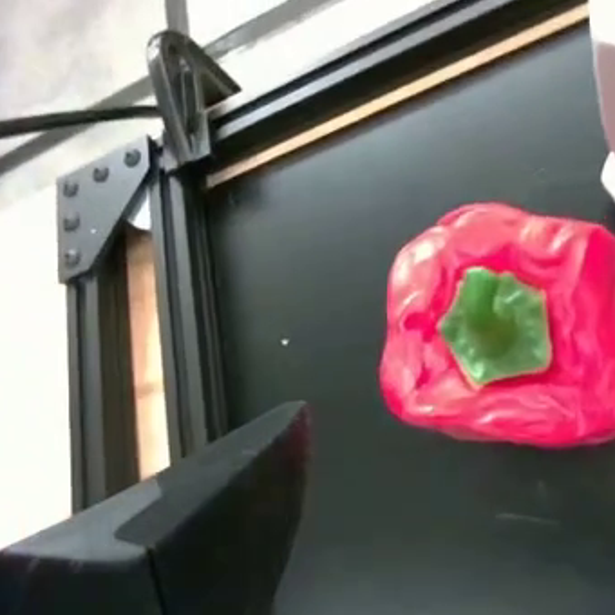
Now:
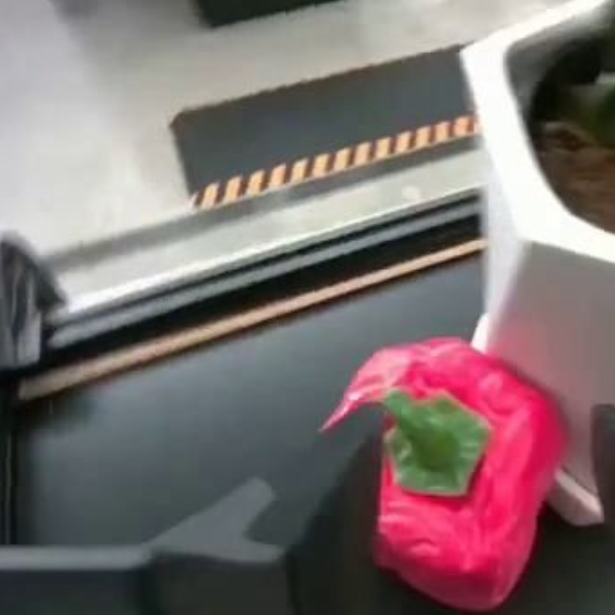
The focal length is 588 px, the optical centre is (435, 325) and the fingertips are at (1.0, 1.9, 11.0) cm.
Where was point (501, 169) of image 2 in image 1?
out of view
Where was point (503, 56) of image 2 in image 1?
out of view
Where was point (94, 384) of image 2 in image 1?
[264, 171]
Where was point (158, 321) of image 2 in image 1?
[302, 107]
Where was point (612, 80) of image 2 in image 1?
out of view
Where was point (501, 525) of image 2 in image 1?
[600, 379]
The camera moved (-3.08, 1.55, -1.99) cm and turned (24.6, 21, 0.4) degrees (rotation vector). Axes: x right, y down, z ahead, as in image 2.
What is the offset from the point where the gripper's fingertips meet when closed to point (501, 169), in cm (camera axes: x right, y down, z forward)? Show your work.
Same point in image 1: out of view, so can't triangulate
Estimated depth ≈ 12.9 cm
Right of the camera = (x - centre x) * depth / focal length = (501 - 435) * 12.9 / 588 = 1.4 cm
Down from the camera = (y - centre y) * depth / focal length = (169 - 325) * 12.9 / 588 = -3.4 cm
Offset = (right, down, depth) - fingertips = (1.4, -3.4, 12.9) - (1.0, 1.9, 11.0) = (0.4, -5.3, 1.9) cm
Would the fingertips close on that exact spot? no
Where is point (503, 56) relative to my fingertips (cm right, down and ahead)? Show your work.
Same point in image 1: out of view, so can't triangulate
Estimated depth ≈ 14.8 cm
Right of the camera = (x - centre x) * depth / focal length = (503 - 435) * 14.8 / 588 = 1.7 cm
Down from the camera = (y - centre y) * depth / focal length = (56 - 325) * 14.8 / 588 = -6.8 cm
Offset = (right, down, depth) - fingertips = (1.7, -6.8, 14.8) - (1.0, 1.9, 11.0) = (0.7, -8.7, 3.8) cm
Would the fingertips close on that exact spot? no
